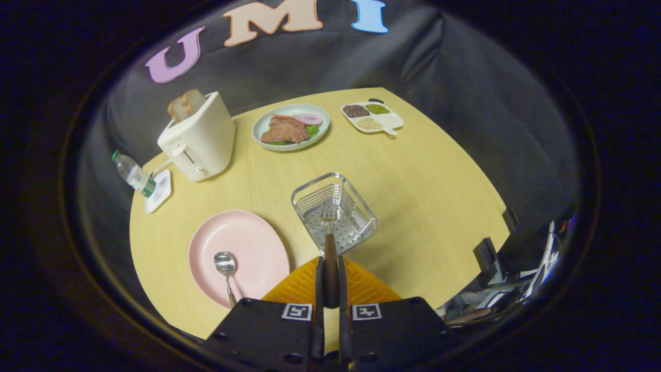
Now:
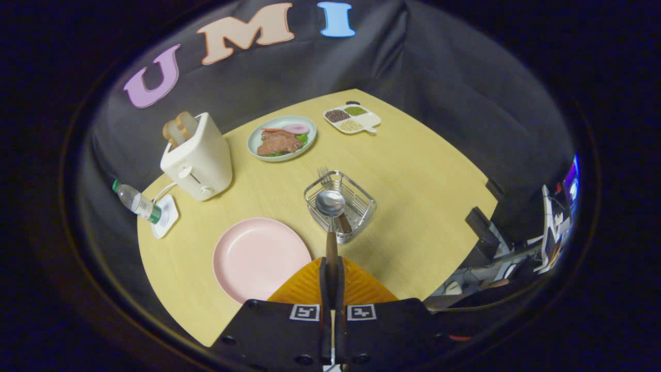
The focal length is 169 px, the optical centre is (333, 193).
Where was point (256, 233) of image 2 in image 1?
[239, 226]
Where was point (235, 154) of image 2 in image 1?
[239, 138]
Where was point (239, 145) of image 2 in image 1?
[245, 129]
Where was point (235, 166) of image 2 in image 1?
[236, 149]
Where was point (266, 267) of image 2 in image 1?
[241, 265]
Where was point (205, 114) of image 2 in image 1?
[215, 94]
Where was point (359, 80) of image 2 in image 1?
[386, 79]
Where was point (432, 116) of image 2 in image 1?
[457, 128]
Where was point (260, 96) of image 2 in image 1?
[279, 82]
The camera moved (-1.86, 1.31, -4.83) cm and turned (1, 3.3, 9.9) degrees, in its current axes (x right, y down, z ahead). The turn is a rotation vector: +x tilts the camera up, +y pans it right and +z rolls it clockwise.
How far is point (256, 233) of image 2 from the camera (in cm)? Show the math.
Same point in image 1: (239, 226)
Lens distortion: too large to triangulate
Depth ≈ 30.5 cm
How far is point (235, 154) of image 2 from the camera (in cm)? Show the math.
Same point in image 1: (239, 138)
Lens distortion: too large to triangulate
Depth ≈ 43.8 cm
